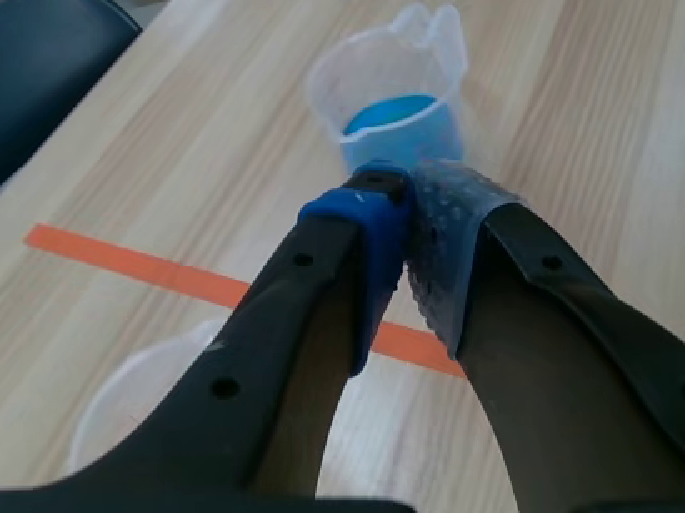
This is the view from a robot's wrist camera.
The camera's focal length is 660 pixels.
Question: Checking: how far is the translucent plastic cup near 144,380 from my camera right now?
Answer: 393 mm

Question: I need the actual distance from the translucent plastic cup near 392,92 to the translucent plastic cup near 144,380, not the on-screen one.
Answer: 242 mm

